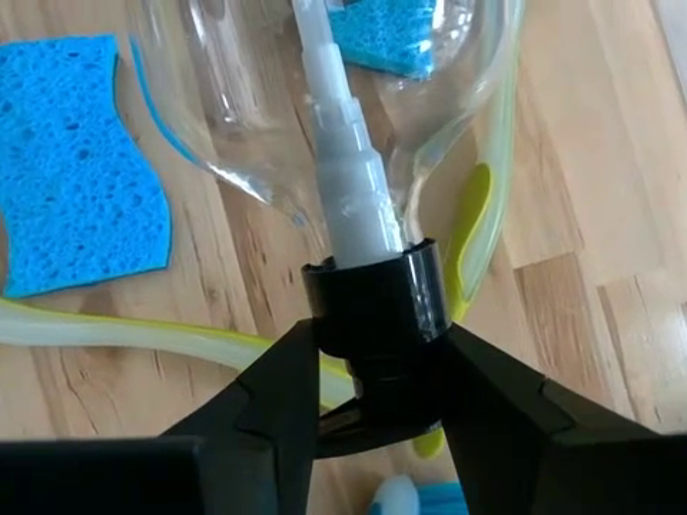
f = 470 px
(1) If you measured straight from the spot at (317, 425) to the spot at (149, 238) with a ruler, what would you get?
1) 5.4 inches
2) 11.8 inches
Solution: 1)
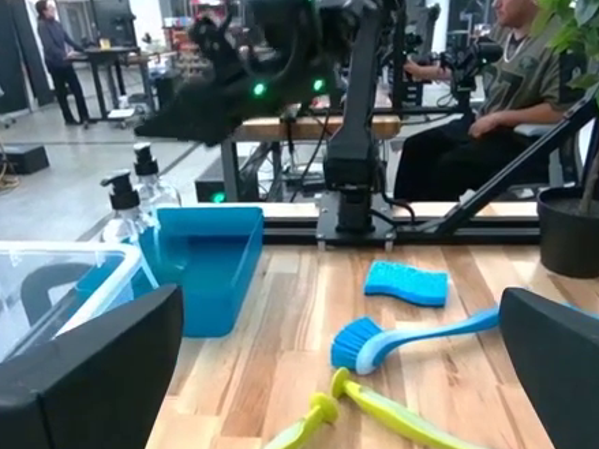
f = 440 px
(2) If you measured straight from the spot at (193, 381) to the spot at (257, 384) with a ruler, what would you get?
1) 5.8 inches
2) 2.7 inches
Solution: 2)
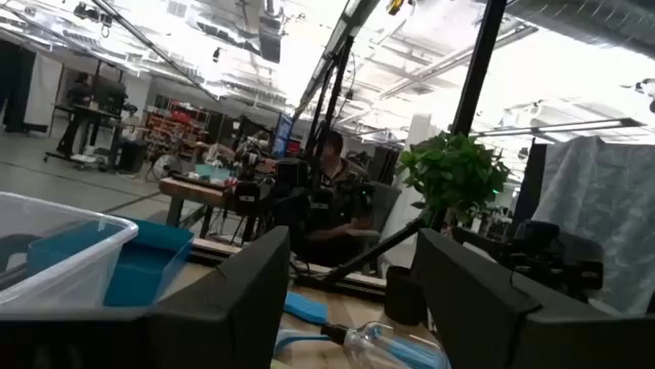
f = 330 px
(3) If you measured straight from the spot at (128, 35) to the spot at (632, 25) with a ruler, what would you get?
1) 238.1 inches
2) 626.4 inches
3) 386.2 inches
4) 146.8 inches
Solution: 1)
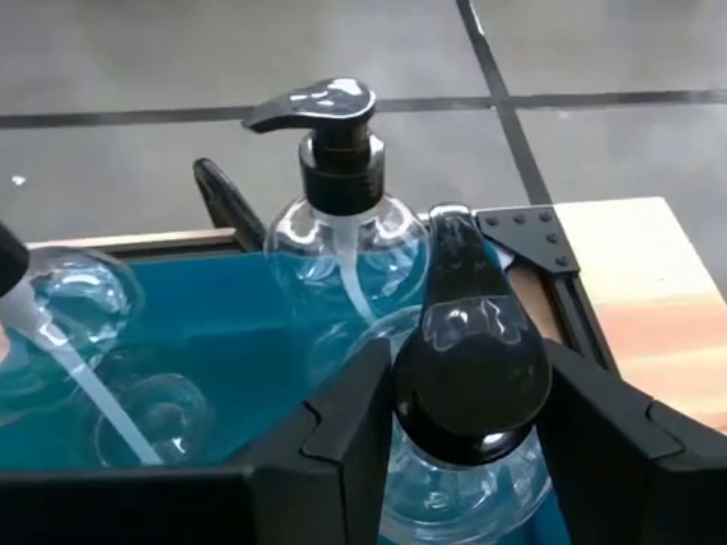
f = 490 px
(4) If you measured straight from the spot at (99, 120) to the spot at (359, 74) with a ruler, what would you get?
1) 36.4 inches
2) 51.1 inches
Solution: 1)
